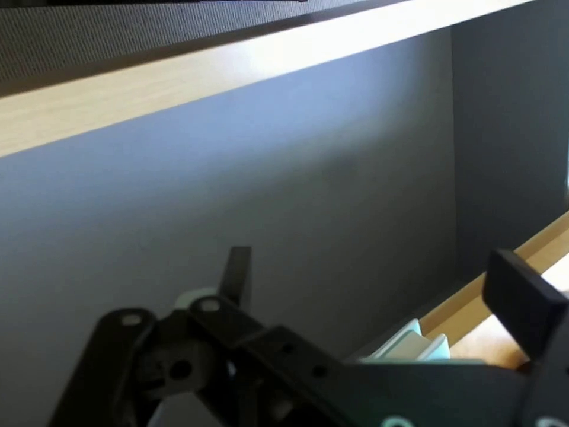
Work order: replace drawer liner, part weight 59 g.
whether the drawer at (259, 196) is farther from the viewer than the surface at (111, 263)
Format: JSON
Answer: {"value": true}
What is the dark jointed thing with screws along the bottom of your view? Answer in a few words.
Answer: Your gripper.
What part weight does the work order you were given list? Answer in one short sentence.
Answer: The work order lists a part weight of 59 g.
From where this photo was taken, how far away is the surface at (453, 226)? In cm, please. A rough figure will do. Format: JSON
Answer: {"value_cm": 71}
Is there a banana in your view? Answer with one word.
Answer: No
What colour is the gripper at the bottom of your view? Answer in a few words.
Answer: Black.
